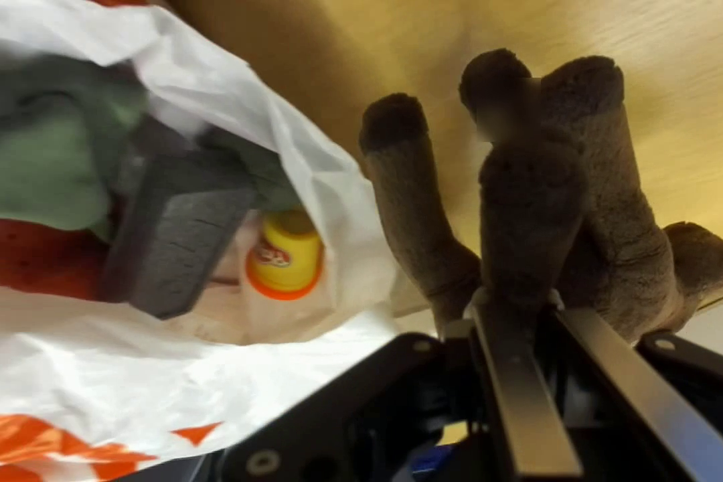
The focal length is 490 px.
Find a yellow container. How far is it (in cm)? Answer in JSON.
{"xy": [282, 262], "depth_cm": 33.3}
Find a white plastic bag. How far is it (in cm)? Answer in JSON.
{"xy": [115, 392], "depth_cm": 23.8}
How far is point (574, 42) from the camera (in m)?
0.241
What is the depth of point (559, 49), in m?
0.244
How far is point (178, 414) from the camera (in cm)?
26.4
